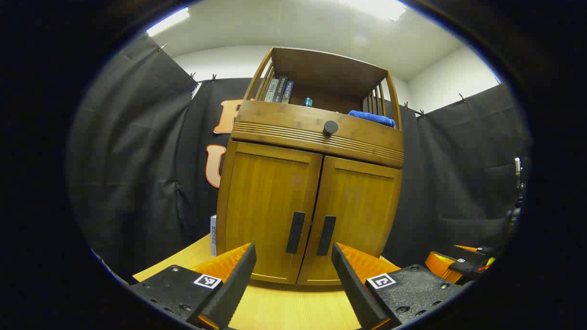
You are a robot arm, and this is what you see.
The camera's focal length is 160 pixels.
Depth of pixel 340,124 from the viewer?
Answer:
I'd estimate 440 mm.
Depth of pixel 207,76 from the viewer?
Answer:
I'd estimate 1042 mm.
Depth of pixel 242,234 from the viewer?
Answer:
I'd estimate 401 mm.
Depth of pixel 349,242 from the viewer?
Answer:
I'd estimate 394 mm.
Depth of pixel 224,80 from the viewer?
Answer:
I'd estimate 1045 mm.
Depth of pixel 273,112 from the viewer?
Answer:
I'd estimate 444 mm.
